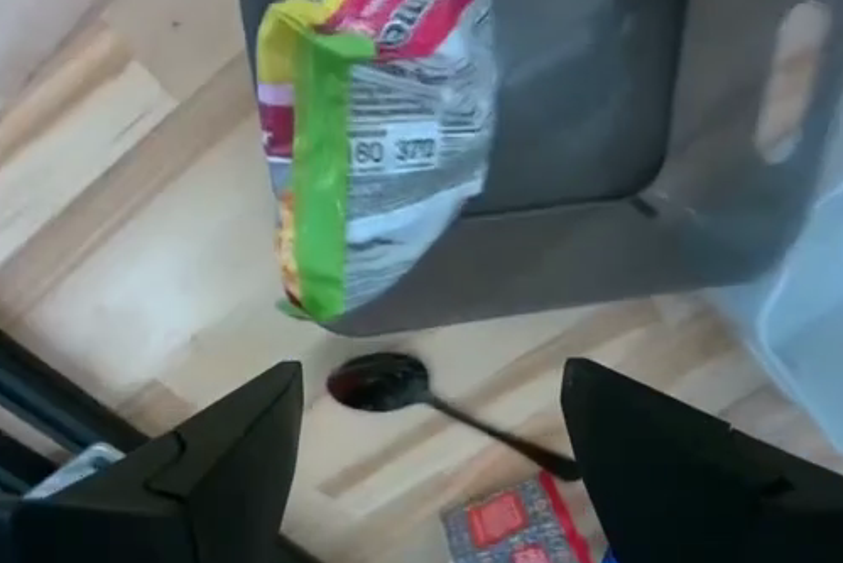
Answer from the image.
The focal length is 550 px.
Question: Give the depth of the dark grey bin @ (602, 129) relative to the camera.
(A) 26.5 cm
(B) 45.5 cm
(C) 15.5 cm
Answer: A

Question: Give the depth of the snack bag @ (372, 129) relative to the camera.
(A) 8.4 cm
(B) 14.6 cm
Answer: B

Question: Measure the sideways offset of the dark grey bin from the jaws.
(A) 9.5 cm to the left
(B) 9.5 cm to the right
Answer: B

Question: In the wrist cam view, is the snack bag up or down from where the gripper points, and by how much?
(A) 4.5 cm up
(B) 4.5 cm down
Answer: A

